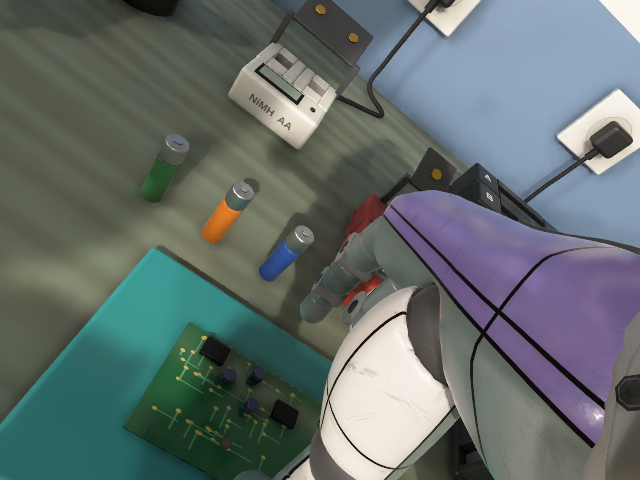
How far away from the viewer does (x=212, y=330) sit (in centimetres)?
23.6

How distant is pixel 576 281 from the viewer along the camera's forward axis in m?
0.063

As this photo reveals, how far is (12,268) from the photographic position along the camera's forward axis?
0.203m

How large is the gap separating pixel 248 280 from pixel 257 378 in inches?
2.86

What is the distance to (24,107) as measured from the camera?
0.841 feet

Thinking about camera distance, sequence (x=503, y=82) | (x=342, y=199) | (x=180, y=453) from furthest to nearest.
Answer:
(x=503, y=82) > (x=342, y=199) > (x=180, y=453)

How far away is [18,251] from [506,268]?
22.4 cm

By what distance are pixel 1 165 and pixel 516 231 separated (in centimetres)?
25.5

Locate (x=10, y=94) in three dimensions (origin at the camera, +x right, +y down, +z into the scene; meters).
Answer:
(-0.184, -0.087, 0.256)

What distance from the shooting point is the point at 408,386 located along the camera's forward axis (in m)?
0.086

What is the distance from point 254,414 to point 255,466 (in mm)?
24

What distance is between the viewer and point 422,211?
0.374 ft

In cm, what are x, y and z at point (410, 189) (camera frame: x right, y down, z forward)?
(10.2, -5.7, 48.6)

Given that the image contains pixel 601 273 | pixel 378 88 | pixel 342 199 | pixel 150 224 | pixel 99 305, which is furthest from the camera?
pixel 378 88

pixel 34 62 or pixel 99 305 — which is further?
pixel 34 62

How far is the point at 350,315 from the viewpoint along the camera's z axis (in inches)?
6.86

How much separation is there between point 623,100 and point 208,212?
0.521 meters

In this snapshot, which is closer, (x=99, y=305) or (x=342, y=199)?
(x=99, y=305)

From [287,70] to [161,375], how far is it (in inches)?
11.84

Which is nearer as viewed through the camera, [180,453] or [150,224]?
[180,453]

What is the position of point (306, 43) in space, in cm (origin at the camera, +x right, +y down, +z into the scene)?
(-1.7, -25.0, 54.7)

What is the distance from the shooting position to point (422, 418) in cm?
8.8

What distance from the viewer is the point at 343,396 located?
0.096m
